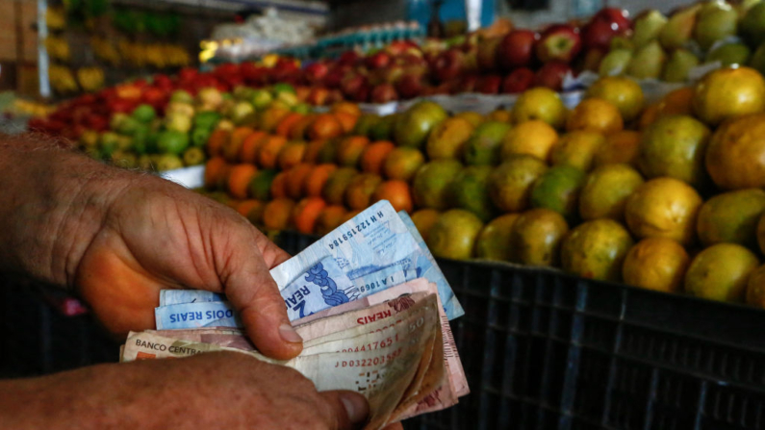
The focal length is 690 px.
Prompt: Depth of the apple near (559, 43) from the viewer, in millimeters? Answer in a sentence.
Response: The estimated depth of the apple near (559, 43) from the camera is 1149 millimeters.

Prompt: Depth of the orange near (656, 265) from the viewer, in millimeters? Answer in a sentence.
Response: The estimated depth of the orange near (656, 265) from the camera is 660 millimeters.

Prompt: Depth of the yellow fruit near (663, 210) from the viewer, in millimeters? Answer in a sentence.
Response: The estimated depth of the yellow fruit near (663, 210) from the camera is 683 millimeters.

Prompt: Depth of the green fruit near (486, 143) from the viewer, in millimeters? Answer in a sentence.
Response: The estimated depth of the green fruit near (486, 143) from the camera is 912 millimeters.

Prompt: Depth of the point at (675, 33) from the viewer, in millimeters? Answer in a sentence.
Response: The estimated depth of the point at (675, 33) from the camera is 1023 millimeters.

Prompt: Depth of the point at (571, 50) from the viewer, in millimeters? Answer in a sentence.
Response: The estimated depth of the point at (571, 50) from the camera is 1145 millimeters.

